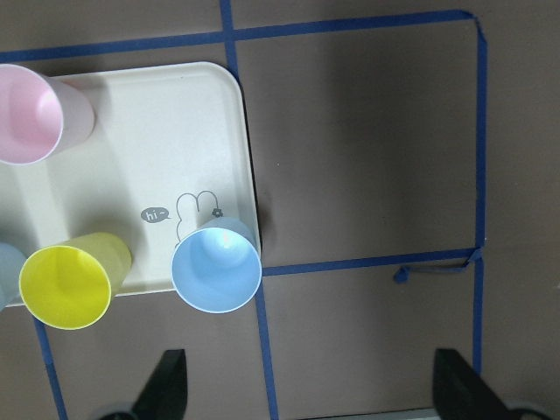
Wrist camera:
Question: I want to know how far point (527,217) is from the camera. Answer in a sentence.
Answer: It's roughly 36.6 centimeters from the lens.

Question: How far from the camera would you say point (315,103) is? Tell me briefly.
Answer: About 34.2 centimeters from the camera.

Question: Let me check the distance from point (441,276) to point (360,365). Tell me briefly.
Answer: 11.7 centimeters

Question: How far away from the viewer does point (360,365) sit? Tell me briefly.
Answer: Looks like 40.0 centimeters.

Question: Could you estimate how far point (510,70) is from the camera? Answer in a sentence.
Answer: Its depth is about 33.6 centimeters.

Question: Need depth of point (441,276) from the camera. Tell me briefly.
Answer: About 37.9 centimeters.

